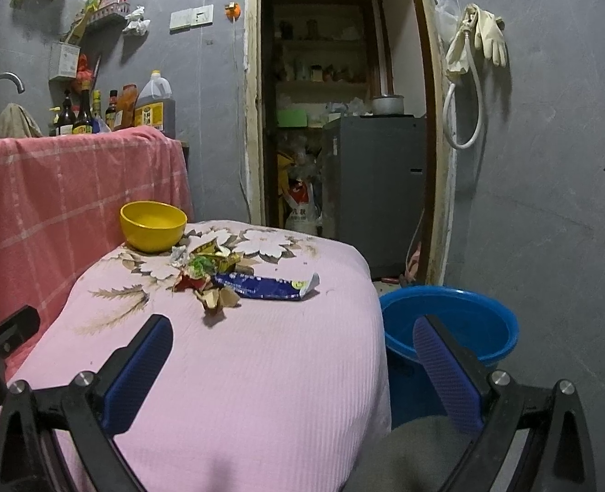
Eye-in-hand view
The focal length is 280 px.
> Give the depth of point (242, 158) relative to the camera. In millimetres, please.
around 910 mm
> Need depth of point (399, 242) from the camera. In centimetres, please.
around 140.2 cm
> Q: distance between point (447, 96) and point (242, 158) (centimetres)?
around 72.3 cm
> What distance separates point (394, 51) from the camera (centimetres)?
around 157.8 cm
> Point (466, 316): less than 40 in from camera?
yes
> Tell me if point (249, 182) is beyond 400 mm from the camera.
yes
